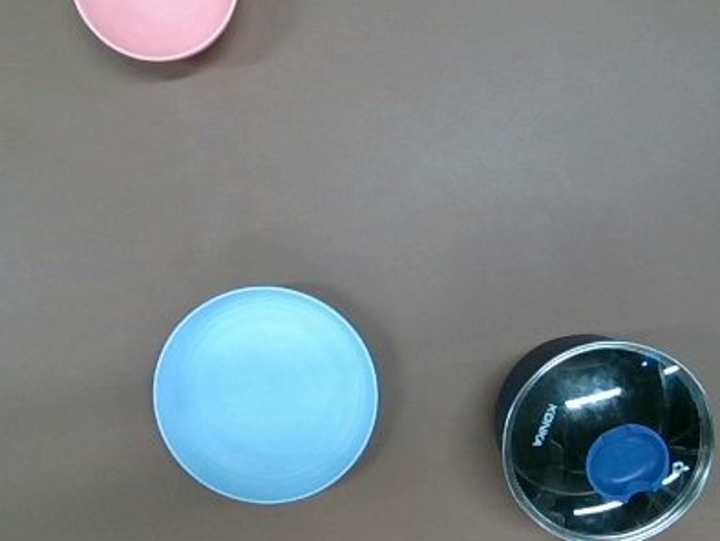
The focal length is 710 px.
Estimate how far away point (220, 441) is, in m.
0.648
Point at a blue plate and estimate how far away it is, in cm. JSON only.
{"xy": [269, 395], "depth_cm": 65.0}
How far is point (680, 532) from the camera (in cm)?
66.2
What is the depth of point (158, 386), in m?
0.622
